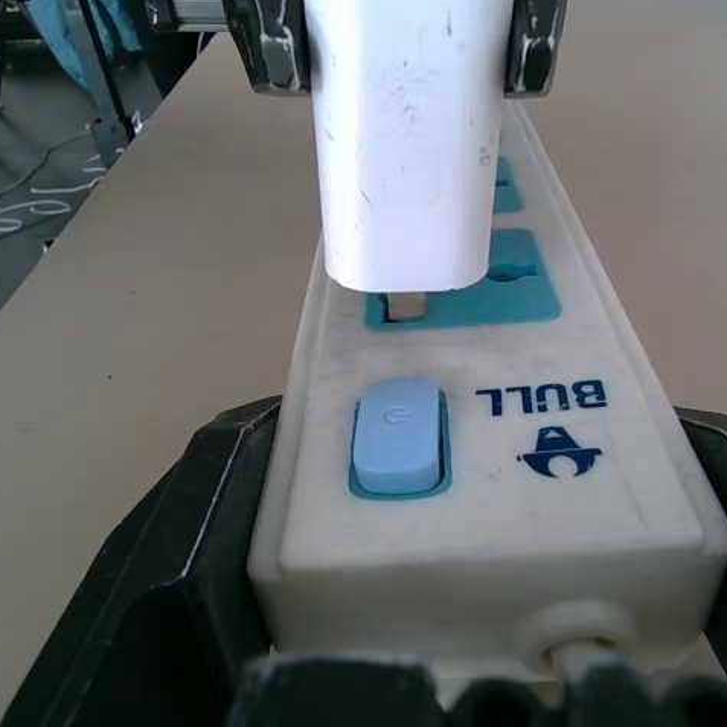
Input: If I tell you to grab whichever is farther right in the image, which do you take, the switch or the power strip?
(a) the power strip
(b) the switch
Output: (a) the power strip
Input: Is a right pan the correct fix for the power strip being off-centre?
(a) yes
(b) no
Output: (a) yes
